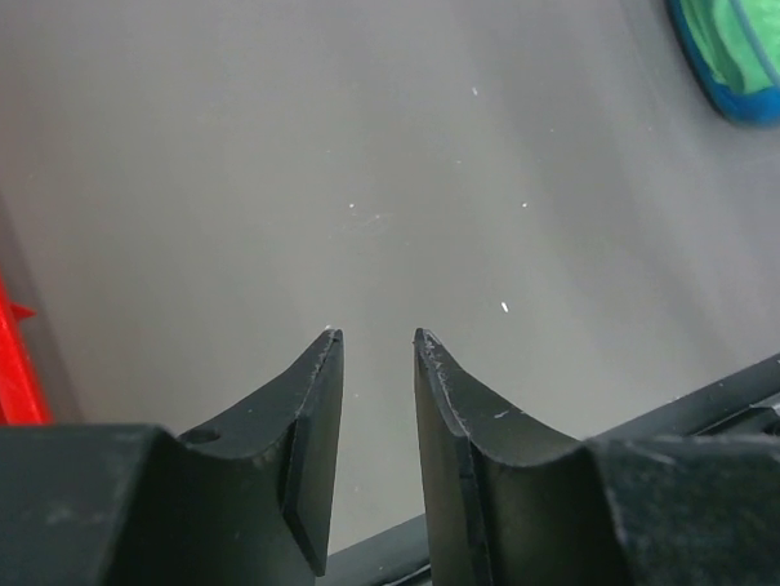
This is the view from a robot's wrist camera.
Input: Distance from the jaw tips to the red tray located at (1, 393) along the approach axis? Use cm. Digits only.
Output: 3.9
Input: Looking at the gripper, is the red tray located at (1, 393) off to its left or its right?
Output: left
